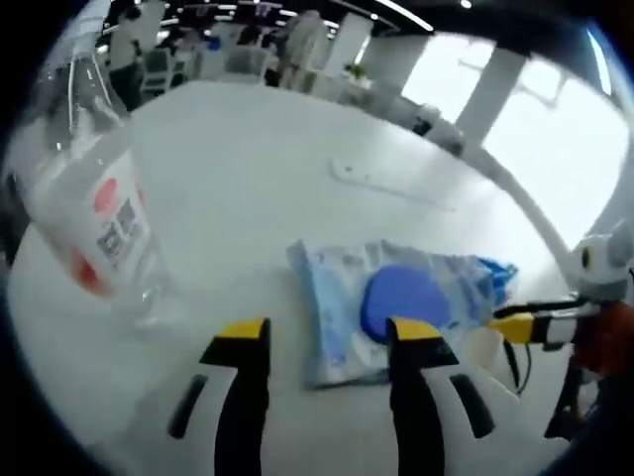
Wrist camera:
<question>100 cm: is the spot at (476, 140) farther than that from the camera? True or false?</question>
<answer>true</answer>
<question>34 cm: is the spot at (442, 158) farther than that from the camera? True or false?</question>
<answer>true</answer>
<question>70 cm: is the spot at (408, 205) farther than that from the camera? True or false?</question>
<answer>false</answer>
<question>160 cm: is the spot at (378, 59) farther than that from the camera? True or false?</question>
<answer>true</answer>
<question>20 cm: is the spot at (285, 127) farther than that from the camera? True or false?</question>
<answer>true</answer>
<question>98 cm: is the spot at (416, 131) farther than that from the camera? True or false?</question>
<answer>true</answer>
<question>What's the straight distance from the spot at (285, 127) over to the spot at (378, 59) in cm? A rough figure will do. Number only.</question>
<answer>514</answer>
